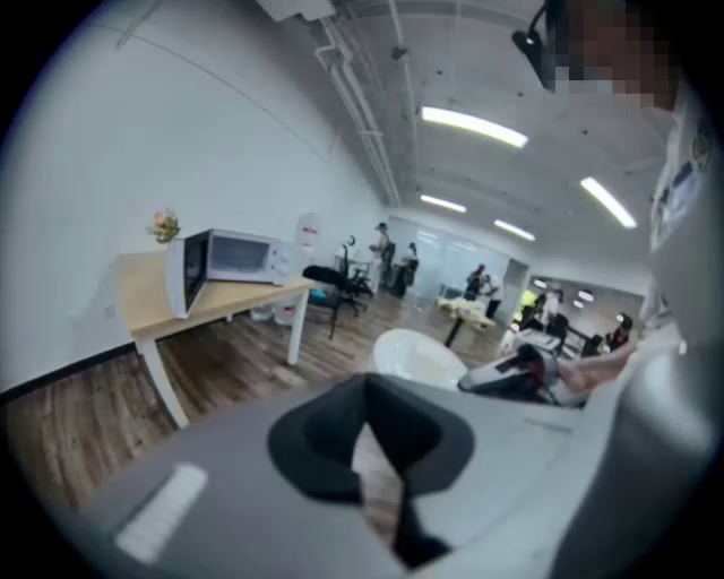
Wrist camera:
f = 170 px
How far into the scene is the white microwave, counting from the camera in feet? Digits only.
2.3

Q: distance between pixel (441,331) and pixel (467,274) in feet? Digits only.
8.7

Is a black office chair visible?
yes

